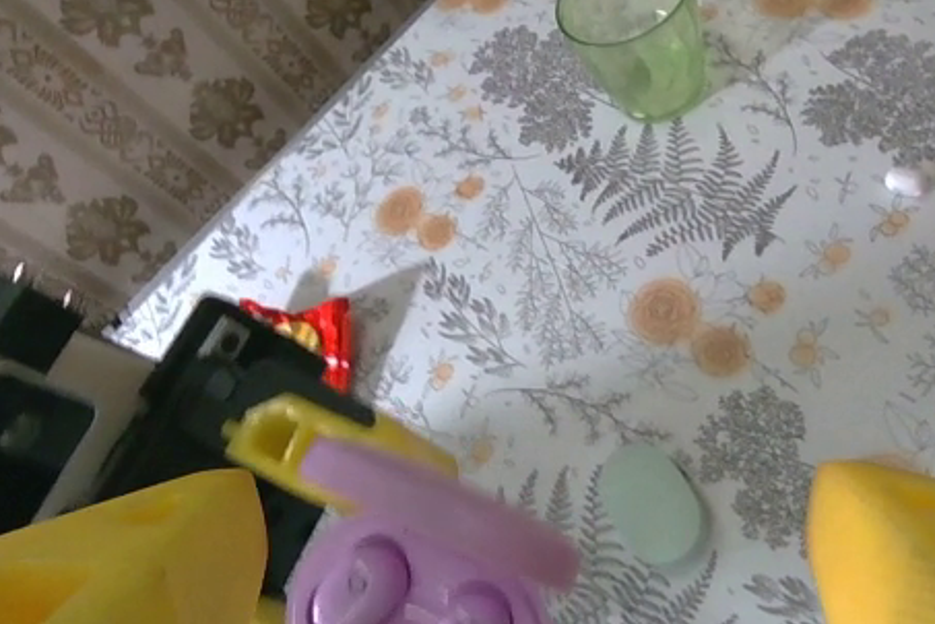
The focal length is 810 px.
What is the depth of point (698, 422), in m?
0.418
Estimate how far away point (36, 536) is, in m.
0.074
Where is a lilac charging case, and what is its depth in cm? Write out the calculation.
Pixel: (422, 585)
Opposite edges: (300, 563), (540, 591)
Apparent size = √((540 − 300)² + (591 − 563)²) = 242 px
Real size ≈ 5.3 cm
Depth = focal length × real size / apparent size = 810 × 5.3 / 242 = 17.7 cm
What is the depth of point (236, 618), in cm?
8.7
